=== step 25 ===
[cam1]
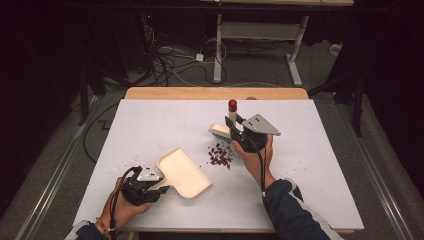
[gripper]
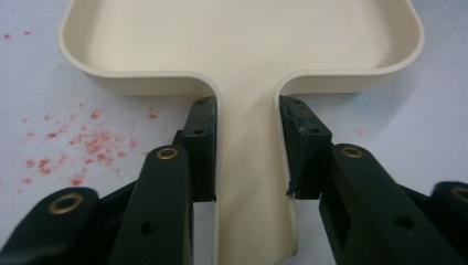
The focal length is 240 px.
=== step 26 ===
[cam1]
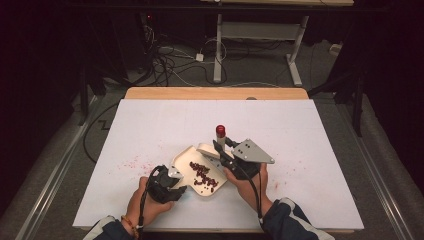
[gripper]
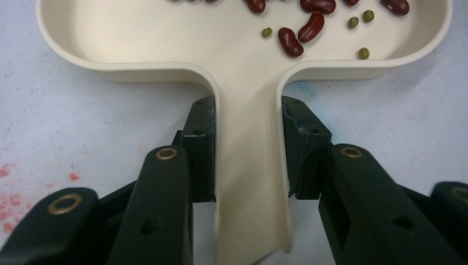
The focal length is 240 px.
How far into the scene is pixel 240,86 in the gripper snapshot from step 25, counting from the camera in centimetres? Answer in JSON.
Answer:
{"estimate_cm": 12.7}
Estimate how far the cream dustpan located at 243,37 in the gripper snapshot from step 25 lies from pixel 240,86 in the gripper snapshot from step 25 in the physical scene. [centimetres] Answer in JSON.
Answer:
{"estimate_cm": 3.4}
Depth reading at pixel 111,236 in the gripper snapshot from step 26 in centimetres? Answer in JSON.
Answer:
{"estimate_cm": 6.0}
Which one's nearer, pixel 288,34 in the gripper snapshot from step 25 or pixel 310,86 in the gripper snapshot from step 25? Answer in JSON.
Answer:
{"estimate": "pixel 310,86 in the gripper snapshot from step 25"}
